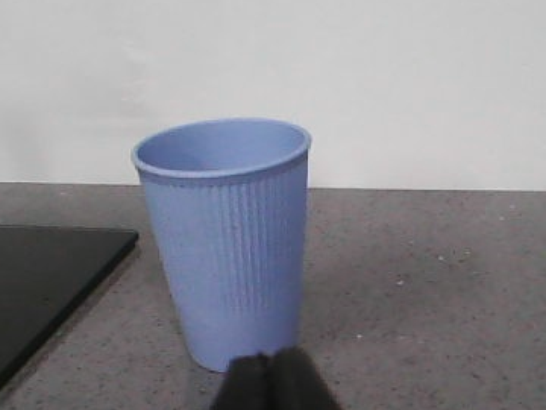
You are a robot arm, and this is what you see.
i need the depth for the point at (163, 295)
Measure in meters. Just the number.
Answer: 0.44
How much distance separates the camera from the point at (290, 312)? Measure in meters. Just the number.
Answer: 0.36
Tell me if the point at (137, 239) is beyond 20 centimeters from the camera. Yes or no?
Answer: yes
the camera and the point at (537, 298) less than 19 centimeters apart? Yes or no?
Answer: no
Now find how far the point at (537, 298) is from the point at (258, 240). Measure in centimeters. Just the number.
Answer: 18
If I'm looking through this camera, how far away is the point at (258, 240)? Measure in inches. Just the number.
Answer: 13
